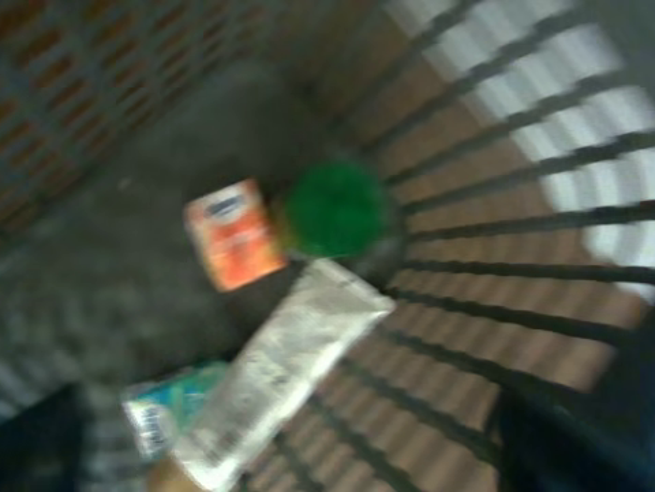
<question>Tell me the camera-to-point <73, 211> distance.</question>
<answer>About 322 millimeters.</answer>
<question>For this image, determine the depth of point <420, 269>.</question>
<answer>About 357 millimeters.</answer>
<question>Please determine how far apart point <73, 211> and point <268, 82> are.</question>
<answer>About 189 millimeters.</answer>
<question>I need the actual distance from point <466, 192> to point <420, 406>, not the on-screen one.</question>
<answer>About 155 millimeters.</answer>
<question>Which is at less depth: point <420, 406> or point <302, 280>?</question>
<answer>Point <420, 406>.</answer>
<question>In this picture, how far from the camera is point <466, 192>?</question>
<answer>About 325 millimeters.</answer>
